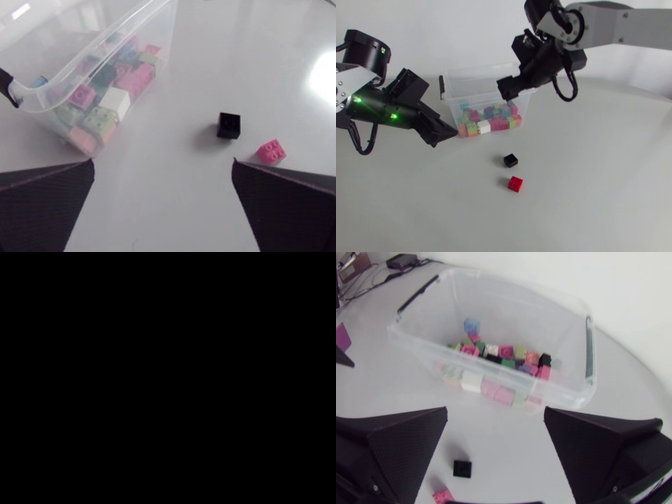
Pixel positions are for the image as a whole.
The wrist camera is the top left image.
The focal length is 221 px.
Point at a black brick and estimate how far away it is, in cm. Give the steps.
Location: (230, 126)
Edges: (227, 139), (230, 113)
Apparent size = √((230 - 227)² + (139 - 113)²) = 26 px
True size ≈ 3.9 cm
Depth = focal length × true size / apparent size = 221 × 3.9 / 26 = 33.1 cm
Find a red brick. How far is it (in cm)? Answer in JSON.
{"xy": [271, 153], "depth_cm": 28.0}
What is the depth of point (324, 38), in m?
0.49
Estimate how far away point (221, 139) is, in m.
0.32
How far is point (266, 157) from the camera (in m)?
0.28
